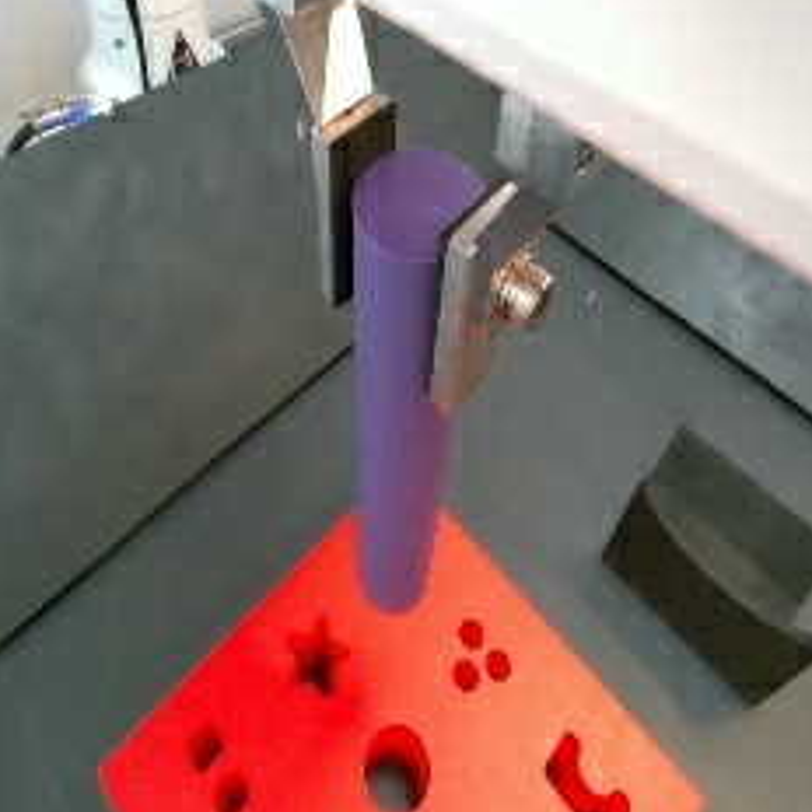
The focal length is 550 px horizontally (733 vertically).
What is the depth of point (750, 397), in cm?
49.3
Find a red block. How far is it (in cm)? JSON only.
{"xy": [285, 736], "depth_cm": 29.3}
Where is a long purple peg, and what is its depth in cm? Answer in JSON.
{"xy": [404, 372], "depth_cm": 15.0}
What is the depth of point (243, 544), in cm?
40.6
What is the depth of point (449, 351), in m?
0.13
